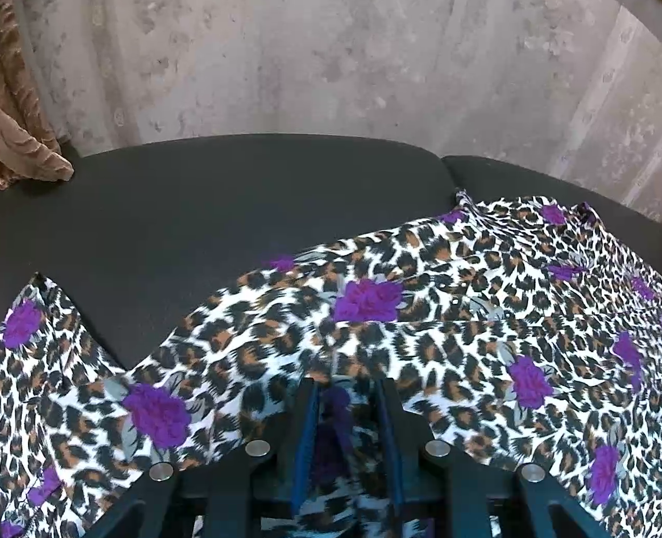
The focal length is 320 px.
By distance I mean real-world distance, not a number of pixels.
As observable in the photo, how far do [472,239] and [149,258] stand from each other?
22.5 cm

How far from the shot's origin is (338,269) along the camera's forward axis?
0.178 metres

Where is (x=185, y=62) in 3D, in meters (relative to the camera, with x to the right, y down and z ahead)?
(-0.116, -0.166, 0.196)

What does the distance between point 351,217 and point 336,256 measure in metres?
0.056

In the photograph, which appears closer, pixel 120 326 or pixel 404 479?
pixel 404 479

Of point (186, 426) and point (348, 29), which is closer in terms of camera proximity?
point (186, 426)

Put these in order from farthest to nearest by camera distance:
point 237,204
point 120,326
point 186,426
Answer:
point 237,204, point 120,326, point 186,426

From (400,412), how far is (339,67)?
24.4cm

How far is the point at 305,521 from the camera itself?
3.81 inches

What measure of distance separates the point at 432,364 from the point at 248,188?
0.608ft

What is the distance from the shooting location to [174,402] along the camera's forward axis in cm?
12.5

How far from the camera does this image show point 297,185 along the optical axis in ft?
0.811

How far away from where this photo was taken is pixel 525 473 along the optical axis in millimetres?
56

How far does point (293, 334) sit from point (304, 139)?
0.205 m

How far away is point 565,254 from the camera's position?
22.6 cm

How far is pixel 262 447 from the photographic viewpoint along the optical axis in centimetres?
7.3

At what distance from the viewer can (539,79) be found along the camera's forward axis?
213 mm

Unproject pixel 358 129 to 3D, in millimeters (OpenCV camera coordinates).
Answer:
(23, -128, 272)

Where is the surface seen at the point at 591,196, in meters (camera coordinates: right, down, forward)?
(0.334, -0.104, 0.306)

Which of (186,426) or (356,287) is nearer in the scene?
(186,426)

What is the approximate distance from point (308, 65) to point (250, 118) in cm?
6.9

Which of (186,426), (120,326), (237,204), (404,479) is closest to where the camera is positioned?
(404,479)

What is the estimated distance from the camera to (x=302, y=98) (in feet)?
0.793
